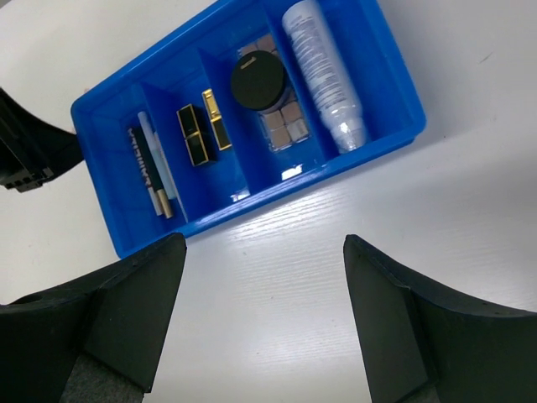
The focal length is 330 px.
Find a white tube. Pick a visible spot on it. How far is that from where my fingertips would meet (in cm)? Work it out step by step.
Where the fingertips would meet: pixel (263, 241), depth ≈ 14.9 cm
White tube: pixel (331, 87), depth ≈ 32.3 cm
Ahead = object depth − fingertip depth = 32.3 − 14.9 = 17.4 cm
Right of the fingertips ≈ 6.0 cm
Down from the fingertips ≈ -12.8 cm
Total distance = √(ahead² + right² + down²) = √(17.4² + 6.0² + (-12.8)²) = 22.4 cm
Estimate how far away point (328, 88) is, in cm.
32.4
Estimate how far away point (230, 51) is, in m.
0.387
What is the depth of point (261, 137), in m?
0.391
